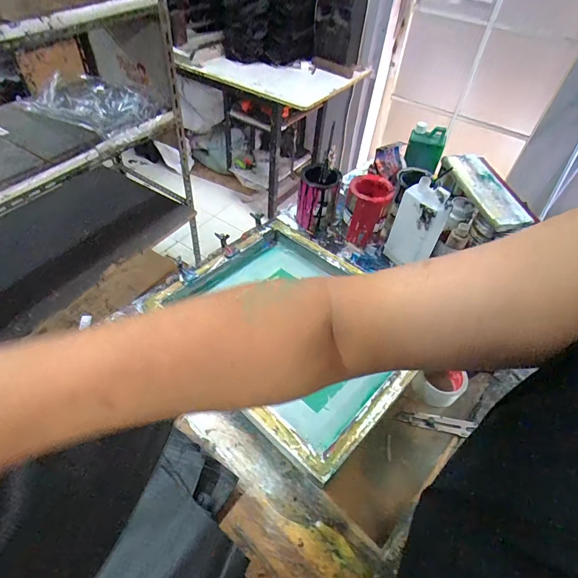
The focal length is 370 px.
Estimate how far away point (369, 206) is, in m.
0.89
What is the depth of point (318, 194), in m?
0.93
